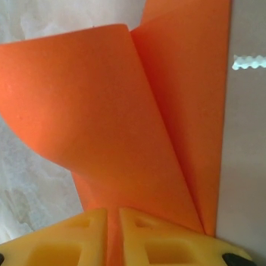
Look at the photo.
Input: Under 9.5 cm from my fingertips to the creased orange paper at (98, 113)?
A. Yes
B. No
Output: A. Yes
